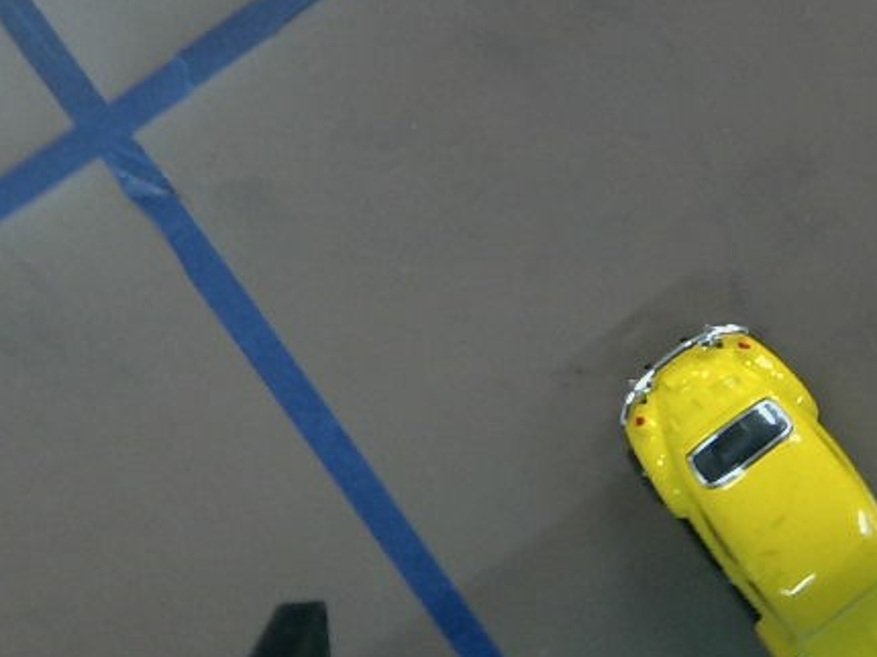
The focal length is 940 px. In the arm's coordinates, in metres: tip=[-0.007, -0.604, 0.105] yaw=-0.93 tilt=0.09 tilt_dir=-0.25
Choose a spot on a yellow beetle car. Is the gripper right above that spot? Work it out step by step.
Yellow beetle car: pixel (733, 447)
Where the gripper would land: (559, 474)
Offset right in the image ≈ 0.040 m
Offset up in the image ≈ 0.012 m
Image right, in the arm's axes = (cos(yaw), sin(yaw)) = (cos(-0.93), sin(-0.93)) = (0.598, -0.802)
Image up, in the arm's axes = (-sin(yaw), cos(yaw)) = (0.802, 0.598)
Move = offset right × image right + offset up × image up = 0.040 × (0.598, -0.802) + 0.012 × (0.802, 0.598) = (0.034, -0.025) m
Target = tip + move = (-0.007, -0.604) + (0.034, -0.025) = (0.027, -0.629) m
Distance to move = √(0.034² + (-0.025)²) = 0.042 m
Lined up (within 0.02 m)? 0.042 ≥ 0.02, so no
